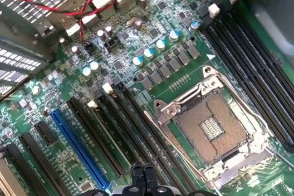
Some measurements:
To grasp the empty processor socket at (213,128), what opening width is needed?
A. 1.0 in
B. 1.9 in
Answer: B
How far off is the empty processor socket at (213,128) from whoever took this picture?
A. 4.8 in
B. 2.9 in
C. 8.1 in
Answer: C
